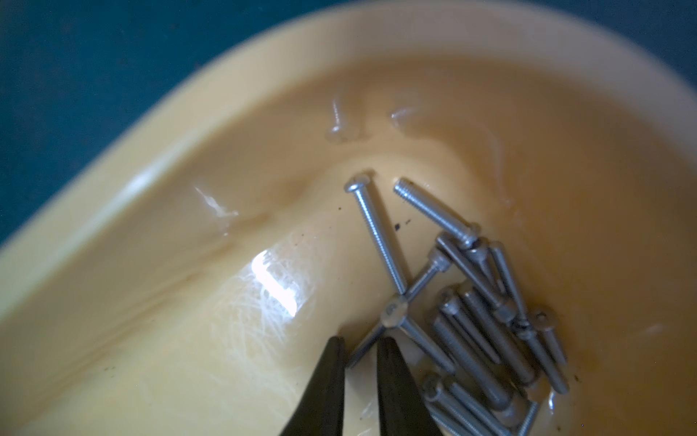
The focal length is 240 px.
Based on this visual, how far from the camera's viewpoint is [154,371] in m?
0.098

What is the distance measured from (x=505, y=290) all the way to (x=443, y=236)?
31 mm

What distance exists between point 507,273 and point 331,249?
67 millimetres

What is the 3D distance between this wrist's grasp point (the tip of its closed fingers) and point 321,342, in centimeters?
1.3

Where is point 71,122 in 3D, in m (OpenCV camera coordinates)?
(-0.102, -0.032, 0.089)

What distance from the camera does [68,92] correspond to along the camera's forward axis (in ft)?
0.289

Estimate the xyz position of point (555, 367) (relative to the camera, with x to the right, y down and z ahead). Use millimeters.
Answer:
(83, 57, 99)

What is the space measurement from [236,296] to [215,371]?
0.032 metres

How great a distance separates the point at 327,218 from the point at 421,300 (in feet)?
0.155

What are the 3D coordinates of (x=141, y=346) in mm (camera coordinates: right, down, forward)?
(-82, 48, 96)

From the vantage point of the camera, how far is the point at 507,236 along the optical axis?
0.307 feet

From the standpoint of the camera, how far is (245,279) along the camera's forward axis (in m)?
0.095

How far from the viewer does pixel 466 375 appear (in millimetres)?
100

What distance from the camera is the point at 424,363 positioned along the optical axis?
0.327 ft

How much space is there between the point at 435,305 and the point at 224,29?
123 millimetres

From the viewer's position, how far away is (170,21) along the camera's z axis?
86 mm

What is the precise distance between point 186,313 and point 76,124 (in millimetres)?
76

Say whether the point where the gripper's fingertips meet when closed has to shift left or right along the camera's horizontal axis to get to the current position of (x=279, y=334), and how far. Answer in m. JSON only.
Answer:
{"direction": "left", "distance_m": 0.029}

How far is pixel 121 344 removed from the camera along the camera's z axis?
9.4 cm

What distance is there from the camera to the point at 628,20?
9.2cm

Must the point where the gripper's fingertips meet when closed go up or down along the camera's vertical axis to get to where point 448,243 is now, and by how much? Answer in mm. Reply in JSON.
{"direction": "up", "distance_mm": 41}

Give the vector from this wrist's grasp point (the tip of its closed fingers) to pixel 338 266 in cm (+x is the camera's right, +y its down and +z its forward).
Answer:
(-0.5, -3.2, 0.1)
